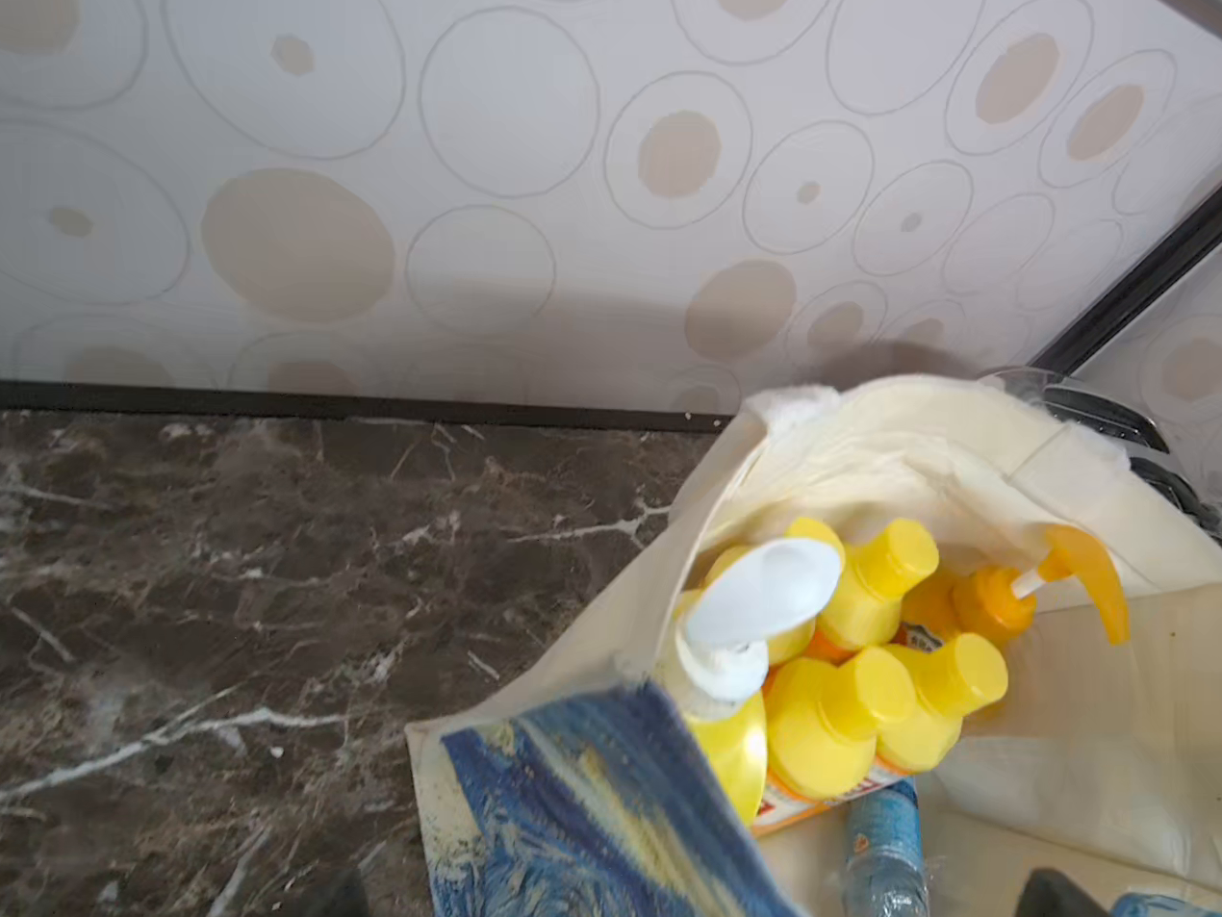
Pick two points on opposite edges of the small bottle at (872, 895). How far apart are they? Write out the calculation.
Real span: about 4.9 cm
Edge pixels: (843, 898), (926, 890)
Span in pixels = sqrt((926 - 843)^2 + (898 - 890)^2) = 83 px
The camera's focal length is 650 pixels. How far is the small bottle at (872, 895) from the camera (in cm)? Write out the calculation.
Depth = focal length * real span / span in pixels = 650 * 4.9 / 83 = 38.4 cm
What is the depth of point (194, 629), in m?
0.367
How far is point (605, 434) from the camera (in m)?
0.568
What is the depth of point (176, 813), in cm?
32.5
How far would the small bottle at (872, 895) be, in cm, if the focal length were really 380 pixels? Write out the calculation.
Depth = focal length * real span / span in pixels = 380 * 4.9 / 83 = 22.4 cm
